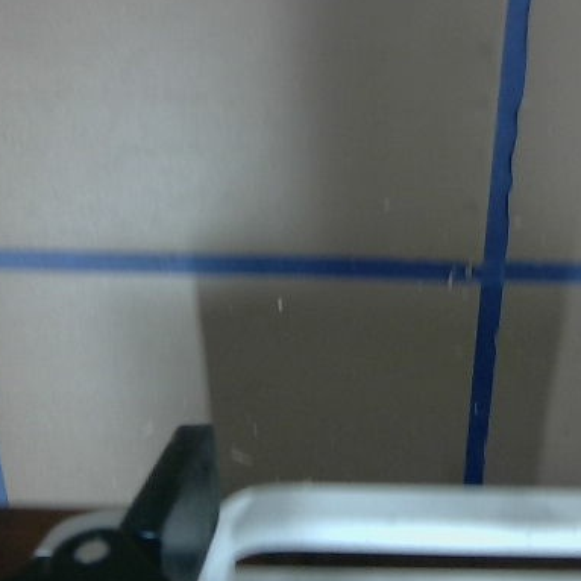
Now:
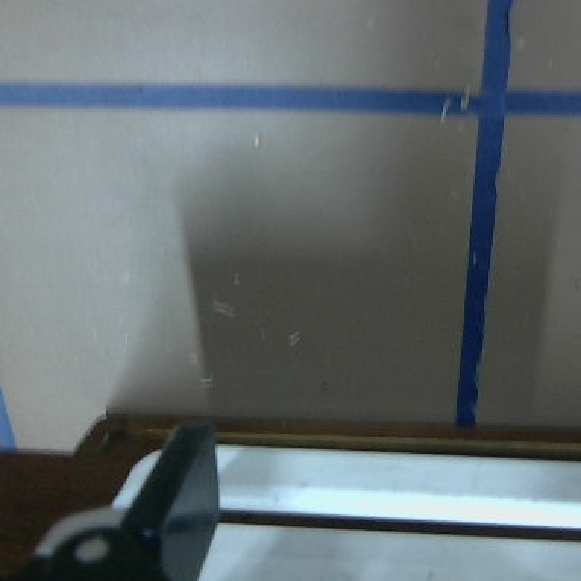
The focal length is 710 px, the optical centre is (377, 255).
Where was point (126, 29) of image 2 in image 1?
[164, 206]
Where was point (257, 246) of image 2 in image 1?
[274, 395]
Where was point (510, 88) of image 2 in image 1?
[508, 259]
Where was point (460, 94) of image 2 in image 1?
[464, 264]
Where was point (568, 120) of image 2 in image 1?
[558, 286]
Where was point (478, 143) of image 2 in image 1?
[480, 305]
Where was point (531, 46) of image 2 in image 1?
[527, 225]
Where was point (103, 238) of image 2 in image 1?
[127, 389]
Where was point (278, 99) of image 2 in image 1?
[301, 267]
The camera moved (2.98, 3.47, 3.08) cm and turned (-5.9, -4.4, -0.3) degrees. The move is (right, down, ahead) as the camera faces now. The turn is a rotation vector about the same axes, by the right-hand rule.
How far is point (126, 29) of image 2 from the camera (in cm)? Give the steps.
In image 1: (164, 206)
Lens distortion: small
Corrected for the turn = (164, 206) rotated by (5.9, 4.4, 0.3) degrees = (220, 132)
Parallax in y = 132 - 29 = 103 px
Pixels from centre = 132 - 255 = -123 px
Depth = (focal length * move down - pixels from centre * move ahead) / parallax = (710 * 3.47 - (-123) * 3.08) / 103 = (2463.7 - (-378.84)) / 103 = 2842.54 / 103 = 27.6 cm
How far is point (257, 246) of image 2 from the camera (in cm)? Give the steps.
In image 1: (274, 395)
Lens distortion: small
Corrected for the turn = (274, 395) rotated by (5.9, 4.4, 0.3) degrees = (330, 319)
Parallax in x = 330 - 257 = 73 px
Pixels from centre = 330 - 377 = -47 px
Depth = (focal length * move right - pixels from centre * move ahead) / parallax = (710 * 2.98 - (-47) * 3.08) / 73 = (2115.8 - (-144.76)) / 73 = 2260.56 / 73 = 31.0 cm
